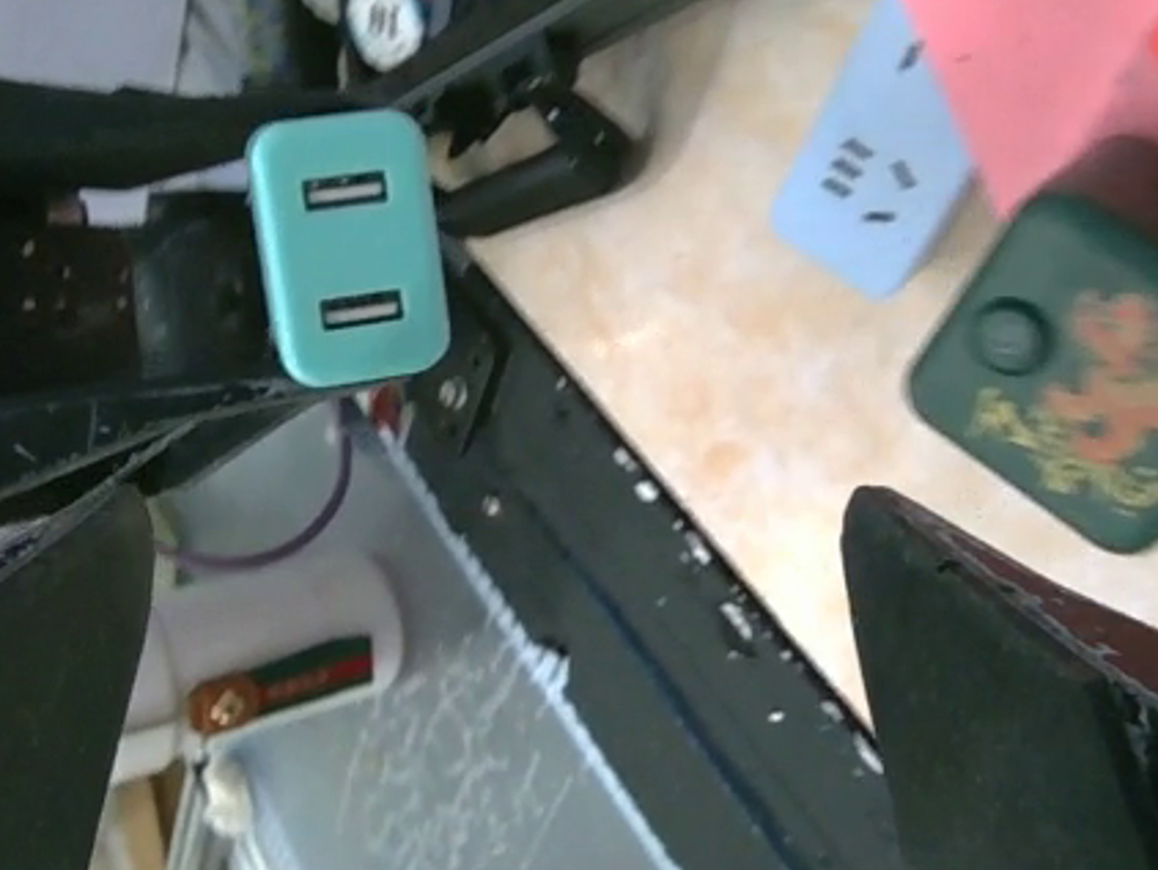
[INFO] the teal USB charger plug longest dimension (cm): 4.0
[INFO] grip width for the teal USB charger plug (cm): 2.6
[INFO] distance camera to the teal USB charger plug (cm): 17.6
